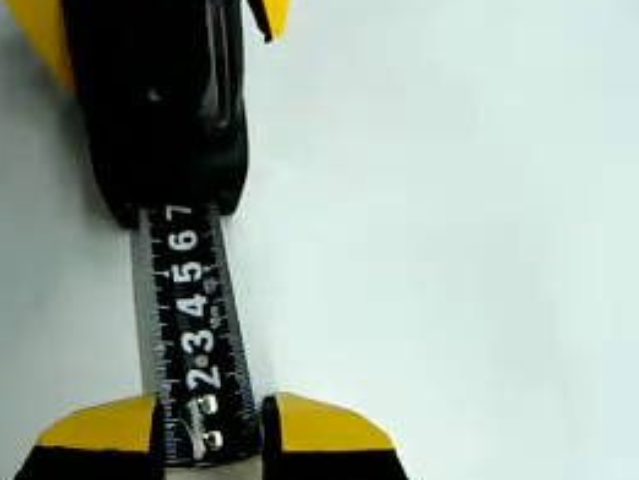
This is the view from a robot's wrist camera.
In three-dimensional space, how far apart are pixel (153, 319) and pixel (11, 383)? Measure in inches.
1.9
What distance is there between pixel (574, 131) and pixel (476, 180)? Measure in inches.
2.4
Pixel (613, 432) is how far from pixel (243, 461)? Measure in inches.
4.6
